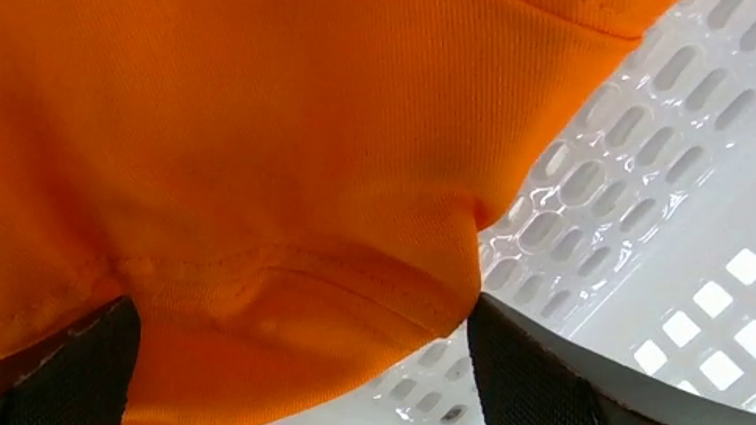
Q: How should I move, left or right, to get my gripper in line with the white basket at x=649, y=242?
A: right
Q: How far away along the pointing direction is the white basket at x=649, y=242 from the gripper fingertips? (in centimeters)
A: approx. 2.0 centimeters
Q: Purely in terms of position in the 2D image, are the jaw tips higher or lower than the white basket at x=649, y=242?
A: lower
